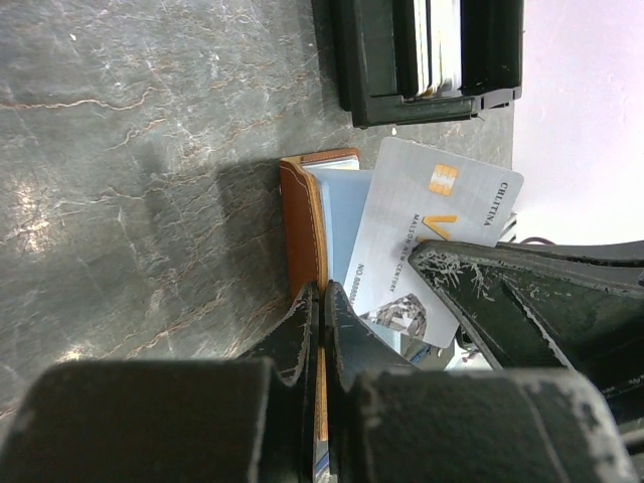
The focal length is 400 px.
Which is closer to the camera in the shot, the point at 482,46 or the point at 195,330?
the point at 195,330

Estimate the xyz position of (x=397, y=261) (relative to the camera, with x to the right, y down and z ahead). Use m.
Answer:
(0.030, 0.008, 0.168)

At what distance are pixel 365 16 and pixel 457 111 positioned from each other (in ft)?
0.231

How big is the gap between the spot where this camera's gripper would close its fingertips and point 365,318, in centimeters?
4.4

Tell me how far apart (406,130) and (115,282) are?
260mm

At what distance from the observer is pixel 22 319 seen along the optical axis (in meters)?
0.121

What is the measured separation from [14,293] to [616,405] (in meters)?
0.199

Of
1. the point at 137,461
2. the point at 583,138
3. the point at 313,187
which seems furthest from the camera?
the point at 583,138

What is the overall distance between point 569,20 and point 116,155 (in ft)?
2.413

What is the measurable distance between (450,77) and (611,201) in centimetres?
56.6

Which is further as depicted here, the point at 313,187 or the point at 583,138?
the point at 583,138

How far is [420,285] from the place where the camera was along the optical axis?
17.0cm

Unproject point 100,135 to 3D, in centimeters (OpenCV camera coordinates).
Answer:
(-7.9, -3.7, 13.5)

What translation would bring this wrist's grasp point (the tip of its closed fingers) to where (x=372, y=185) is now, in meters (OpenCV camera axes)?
(0.020, -0.043, 0.010)

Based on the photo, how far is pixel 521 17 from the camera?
30.3 centimetres

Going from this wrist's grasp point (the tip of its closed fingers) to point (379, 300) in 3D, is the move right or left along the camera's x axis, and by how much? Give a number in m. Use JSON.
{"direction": "right", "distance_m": 0.025}

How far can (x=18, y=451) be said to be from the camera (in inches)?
1.18

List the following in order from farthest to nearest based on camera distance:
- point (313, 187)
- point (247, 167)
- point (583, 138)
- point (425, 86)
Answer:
point (583, 138) → point (425, 86) → point (247, 167) → point (313, 187)

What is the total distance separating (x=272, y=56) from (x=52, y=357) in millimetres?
161

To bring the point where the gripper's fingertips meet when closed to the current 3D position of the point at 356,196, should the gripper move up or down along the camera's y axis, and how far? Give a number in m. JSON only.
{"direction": "up", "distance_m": 0.039}

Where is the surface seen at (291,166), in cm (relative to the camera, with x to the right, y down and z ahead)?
(-1.7, -3.6, 18.8)

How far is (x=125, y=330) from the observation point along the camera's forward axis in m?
0.148

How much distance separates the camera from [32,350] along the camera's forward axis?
0.124 metres

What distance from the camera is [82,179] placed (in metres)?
0.131

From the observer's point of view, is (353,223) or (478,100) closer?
(353,223)

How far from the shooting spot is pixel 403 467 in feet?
0.095

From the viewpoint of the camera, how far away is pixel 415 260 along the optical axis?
0.160 m
